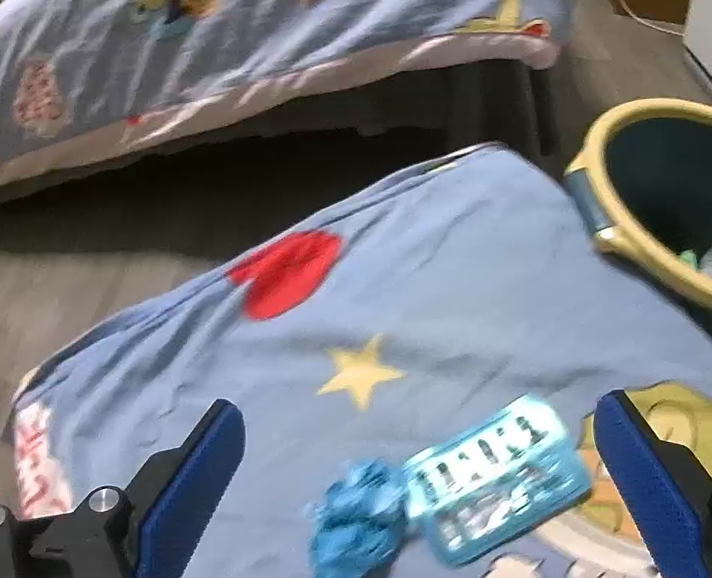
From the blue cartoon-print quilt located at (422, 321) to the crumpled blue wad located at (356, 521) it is 5.5 inches.
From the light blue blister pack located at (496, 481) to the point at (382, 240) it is 7.7 inches.
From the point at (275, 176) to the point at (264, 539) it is 26.0 inches.
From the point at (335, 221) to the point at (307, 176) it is 17.3 inches.
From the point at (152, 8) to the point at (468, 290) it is 21.5 inches.
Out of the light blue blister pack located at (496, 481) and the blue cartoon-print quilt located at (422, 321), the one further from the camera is the blue cartoon-print quilt.
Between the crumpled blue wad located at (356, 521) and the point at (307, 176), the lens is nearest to the crumpled blue wad located at (356, 521).
